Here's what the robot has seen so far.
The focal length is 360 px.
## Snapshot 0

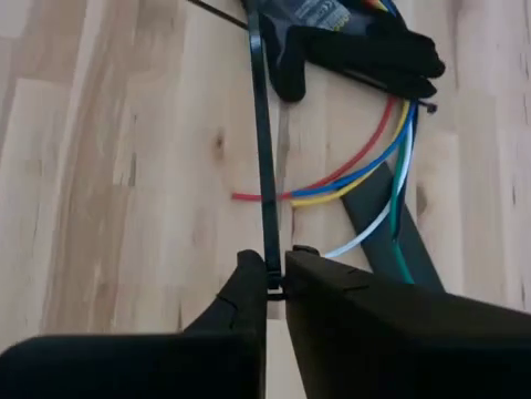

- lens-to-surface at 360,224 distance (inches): 12.4
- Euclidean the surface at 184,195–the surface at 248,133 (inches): 3.1
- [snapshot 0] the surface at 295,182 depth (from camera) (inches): 12.4
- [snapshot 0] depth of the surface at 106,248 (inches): 10.7
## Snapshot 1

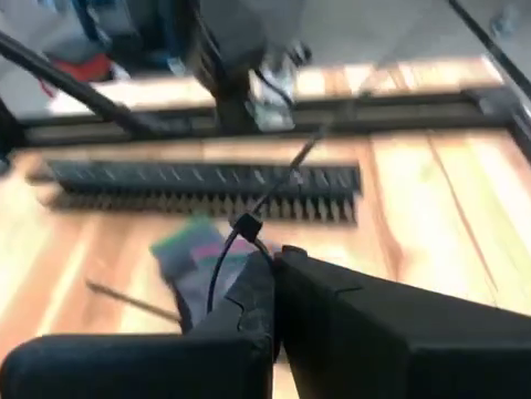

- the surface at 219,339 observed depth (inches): 1.4
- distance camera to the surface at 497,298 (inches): 13.3
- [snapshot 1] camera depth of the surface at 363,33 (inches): 102.1
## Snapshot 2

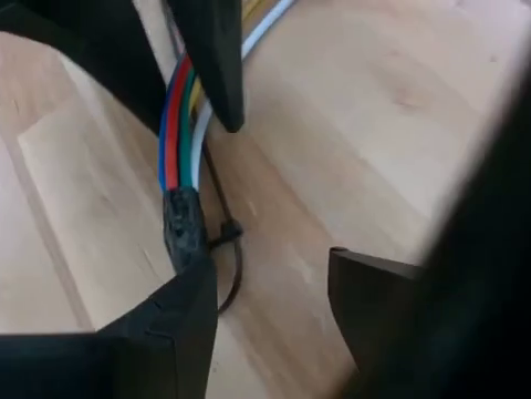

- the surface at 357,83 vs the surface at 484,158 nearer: surface at 484,158
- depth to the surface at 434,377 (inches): 2.4
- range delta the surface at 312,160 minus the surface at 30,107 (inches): -1.7
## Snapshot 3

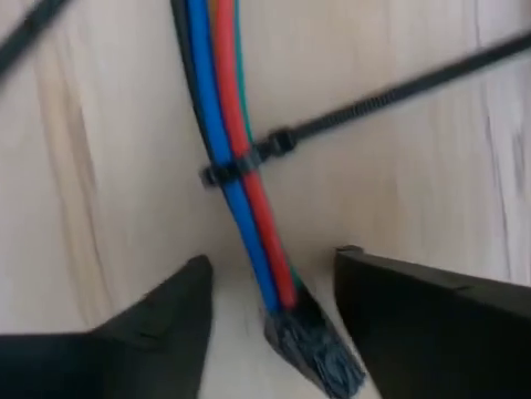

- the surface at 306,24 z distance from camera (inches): 3.6
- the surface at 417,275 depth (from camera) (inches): 2.9
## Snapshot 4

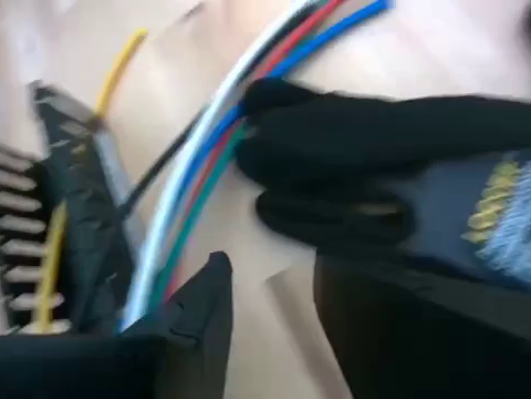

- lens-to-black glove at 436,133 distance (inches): 5.2
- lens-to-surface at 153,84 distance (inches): 7.9
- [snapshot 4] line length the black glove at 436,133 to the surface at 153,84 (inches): 5.9
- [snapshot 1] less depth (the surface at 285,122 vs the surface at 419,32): surface at 285,122
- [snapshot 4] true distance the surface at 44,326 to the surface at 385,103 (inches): 6.5
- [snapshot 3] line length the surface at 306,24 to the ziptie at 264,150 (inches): 1.3
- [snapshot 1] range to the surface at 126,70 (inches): 95.1
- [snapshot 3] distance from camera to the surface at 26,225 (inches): 3.6
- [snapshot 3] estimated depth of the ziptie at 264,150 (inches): 3.8
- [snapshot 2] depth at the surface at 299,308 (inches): 5.2
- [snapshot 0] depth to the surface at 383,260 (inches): 12.4
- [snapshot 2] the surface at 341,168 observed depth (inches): 5.7
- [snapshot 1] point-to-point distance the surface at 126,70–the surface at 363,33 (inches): 66.4
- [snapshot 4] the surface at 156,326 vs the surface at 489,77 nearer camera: surface at 156,326
